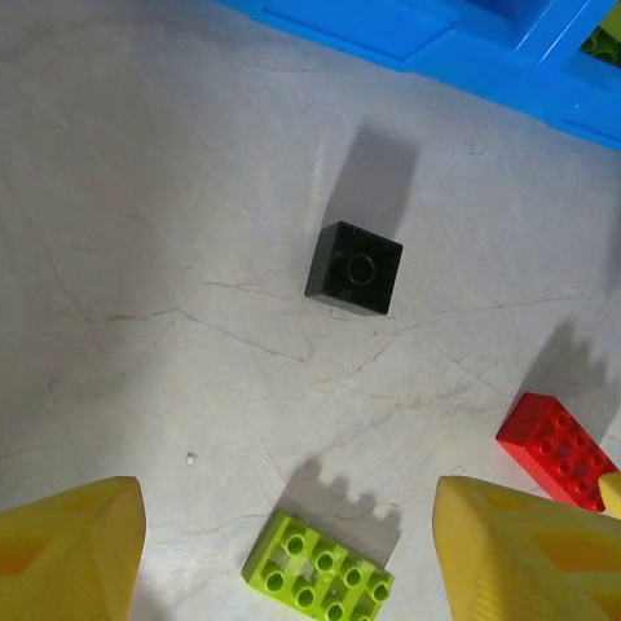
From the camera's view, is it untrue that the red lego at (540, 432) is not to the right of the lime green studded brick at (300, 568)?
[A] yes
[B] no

[A]

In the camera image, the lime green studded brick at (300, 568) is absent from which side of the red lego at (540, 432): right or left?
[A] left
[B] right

[B]

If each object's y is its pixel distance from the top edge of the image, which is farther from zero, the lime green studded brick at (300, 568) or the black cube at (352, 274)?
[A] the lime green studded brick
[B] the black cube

[A]

